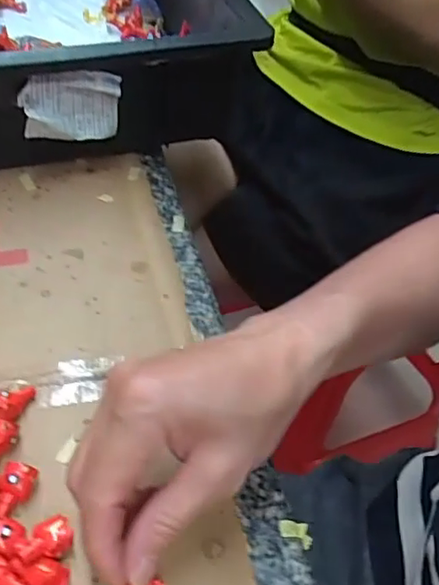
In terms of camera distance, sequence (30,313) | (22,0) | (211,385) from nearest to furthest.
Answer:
1. (211,385)
2. (30,313)
3. (22,0)

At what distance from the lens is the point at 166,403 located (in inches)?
8.22

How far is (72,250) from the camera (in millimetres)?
388

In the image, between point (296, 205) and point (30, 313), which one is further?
point (296, 205)

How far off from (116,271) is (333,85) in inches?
14.64

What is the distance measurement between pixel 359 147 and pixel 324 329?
16.08 inches

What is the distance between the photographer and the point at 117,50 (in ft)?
1.293

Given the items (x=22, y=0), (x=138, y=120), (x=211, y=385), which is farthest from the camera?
(x=22, y=0)

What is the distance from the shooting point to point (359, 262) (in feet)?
1.130

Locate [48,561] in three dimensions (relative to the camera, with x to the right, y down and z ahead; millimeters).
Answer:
(-75, 119, 240)

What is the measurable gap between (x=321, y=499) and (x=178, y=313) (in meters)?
0.184

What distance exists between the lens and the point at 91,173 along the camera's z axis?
17.66 inches

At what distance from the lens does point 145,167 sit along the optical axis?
1.520ft

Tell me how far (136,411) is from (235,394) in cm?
4.0

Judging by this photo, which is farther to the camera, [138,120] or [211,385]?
[138,120]

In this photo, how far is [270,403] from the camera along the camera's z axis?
231 millimetres

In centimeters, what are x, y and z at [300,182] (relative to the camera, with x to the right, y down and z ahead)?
(8.6, -11.8, 64.5)

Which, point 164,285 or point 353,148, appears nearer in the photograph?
point 164,285

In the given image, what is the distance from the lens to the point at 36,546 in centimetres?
24.0

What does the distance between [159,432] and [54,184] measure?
0.926ft

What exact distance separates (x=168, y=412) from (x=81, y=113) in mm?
281

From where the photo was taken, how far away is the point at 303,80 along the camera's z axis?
644mm

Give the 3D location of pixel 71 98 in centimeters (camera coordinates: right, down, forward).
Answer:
(-10.4, -13.5, 40.4)
